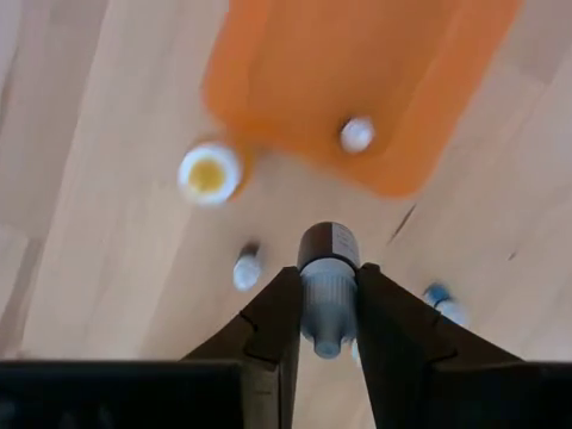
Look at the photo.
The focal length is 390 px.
- foreground pick, the small food coloring bottle seen at (325, 257) vs point (238, 261): small food coloring bottle seen at (325, 257)
- point (287, 88) distance from lens (millimetres): 254
- distance from camera to point (480, 114) (millimetres): 253
